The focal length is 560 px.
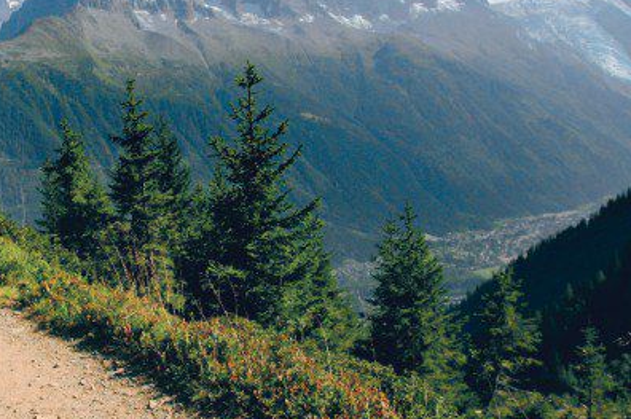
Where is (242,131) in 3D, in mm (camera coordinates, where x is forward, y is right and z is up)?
(22099, -2995, 3149)

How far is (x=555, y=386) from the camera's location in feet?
229

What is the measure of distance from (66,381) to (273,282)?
15245 millimetres

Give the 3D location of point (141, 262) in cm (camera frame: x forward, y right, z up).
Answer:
(987, -318, -95)

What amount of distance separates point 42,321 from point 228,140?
19.0 meters

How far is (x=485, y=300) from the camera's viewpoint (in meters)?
44.9

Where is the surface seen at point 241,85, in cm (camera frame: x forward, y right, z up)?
(2226, -309, 509)

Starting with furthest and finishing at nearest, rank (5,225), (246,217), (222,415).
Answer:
(246,217), (5,225), (222,415)

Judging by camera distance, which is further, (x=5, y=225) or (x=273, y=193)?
(x=273, y=193)

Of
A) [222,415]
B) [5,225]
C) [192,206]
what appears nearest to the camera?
[222,415]

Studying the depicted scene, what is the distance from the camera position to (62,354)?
22.7ft

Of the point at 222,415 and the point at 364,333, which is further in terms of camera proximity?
the point at 364,333

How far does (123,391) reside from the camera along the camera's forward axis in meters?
6.31

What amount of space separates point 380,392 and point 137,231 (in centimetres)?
2948

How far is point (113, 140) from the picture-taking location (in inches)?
1289

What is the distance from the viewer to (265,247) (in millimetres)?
21379

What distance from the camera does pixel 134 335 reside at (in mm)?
7088

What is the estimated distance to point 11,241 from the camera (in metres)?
10.8

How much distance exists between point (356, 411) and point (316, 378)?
618 mm

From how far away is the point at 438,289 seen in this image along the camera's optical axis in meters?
41.2

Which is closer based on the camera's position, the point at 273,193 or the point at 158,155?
the point at 273,193

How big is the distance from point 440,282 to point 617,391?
11516mm

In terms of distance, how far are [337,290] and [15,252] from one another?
106 feet
